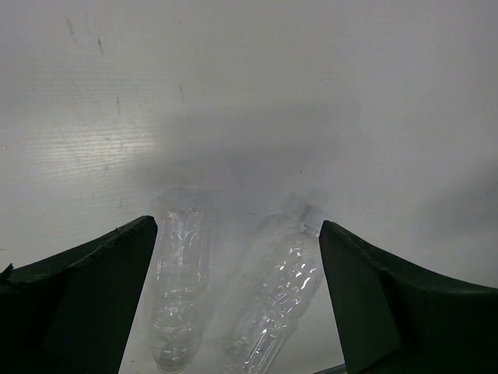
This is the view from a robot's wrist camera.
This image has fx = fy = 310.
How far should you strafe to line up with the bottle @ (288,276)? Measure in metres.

right 0.054 metres

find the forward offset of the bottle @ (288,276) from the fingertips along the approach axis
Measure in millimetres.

about 75 millimetres

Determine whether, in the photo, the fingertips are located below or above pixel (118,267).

above

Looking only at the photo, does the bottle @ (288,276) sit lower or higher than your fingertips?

lower

